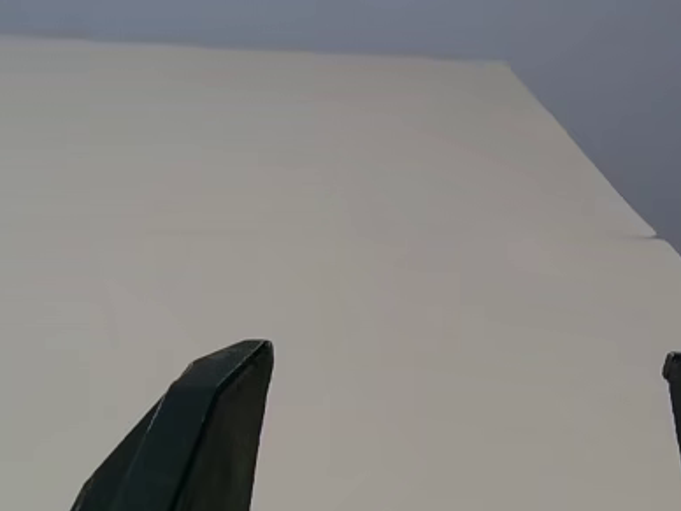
The distance between the camera and the point at (216,339) comes out to 13.7 inches.
Taking depth into account, the point at (215,506) and the point at (216,339) are 10.4 inches apart.
Along the camera's viewing axis, the point at (141,487) is 3.1 inches out.
The picture puts the point at (215,506) at a depth of 3.5 inches.
The z-distance from the camera to the point at (222,503) is 3.6 inches.
From the point at (141,487) to the point at (222,503) it is 0.7 inches.
